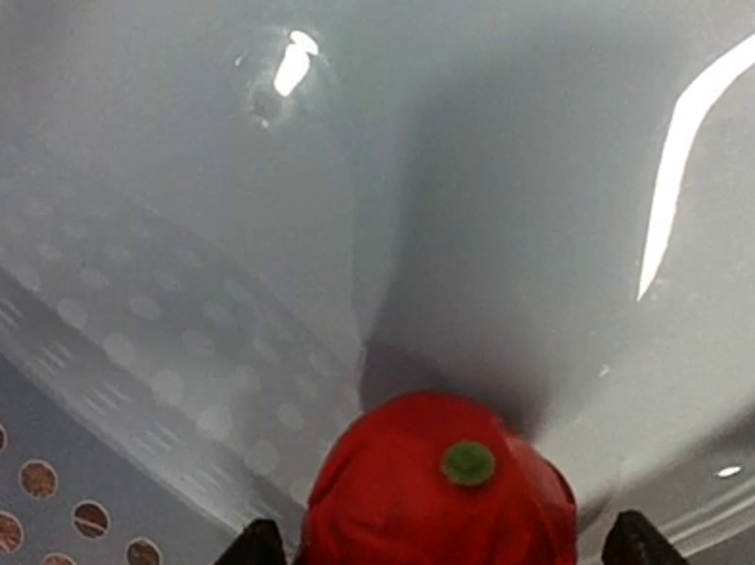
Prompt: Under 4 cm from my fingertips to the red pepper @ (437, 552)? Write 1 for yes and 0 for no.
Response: 1

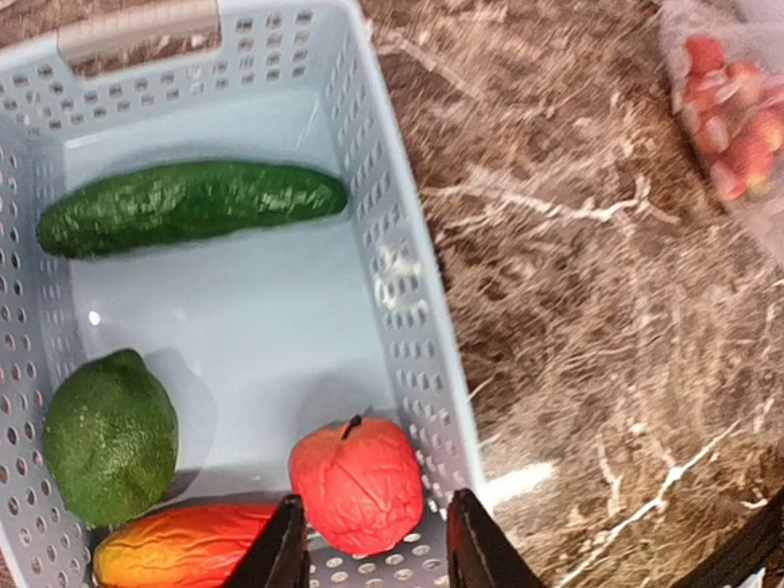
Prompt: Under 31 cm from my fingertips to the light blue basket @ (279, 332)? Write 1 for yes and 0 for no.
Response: 1

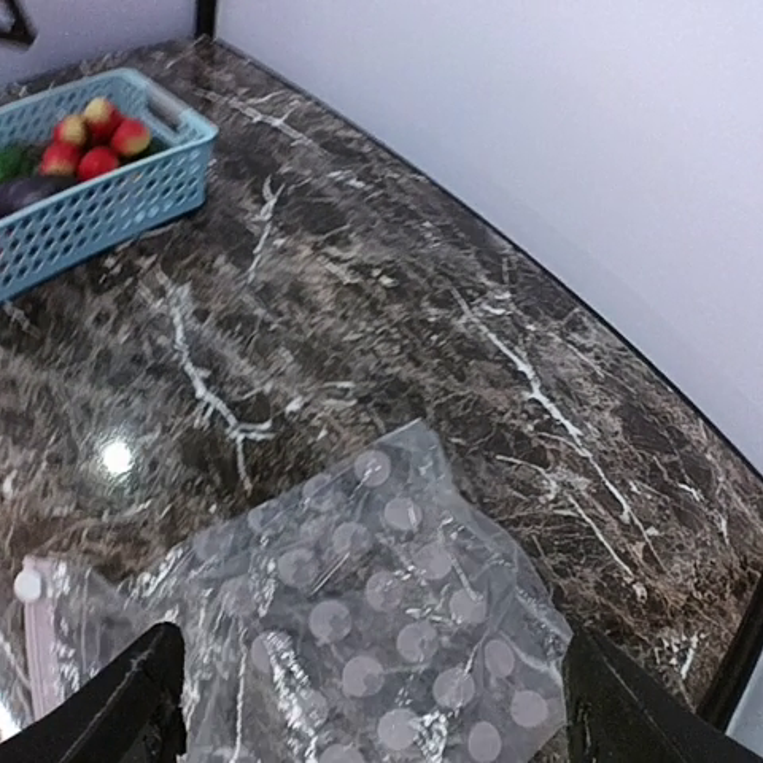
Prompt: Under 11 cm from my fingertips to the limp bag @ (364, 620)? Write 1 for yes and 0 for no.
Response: 0

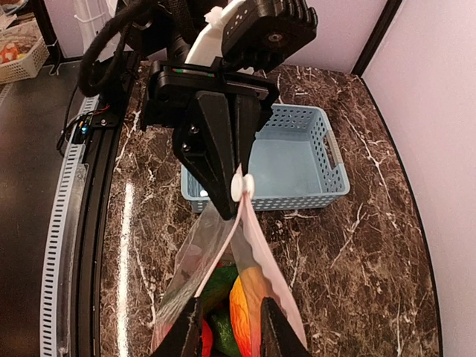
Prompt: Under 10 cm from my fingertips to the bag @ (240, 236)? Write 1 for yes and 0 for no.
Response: 1

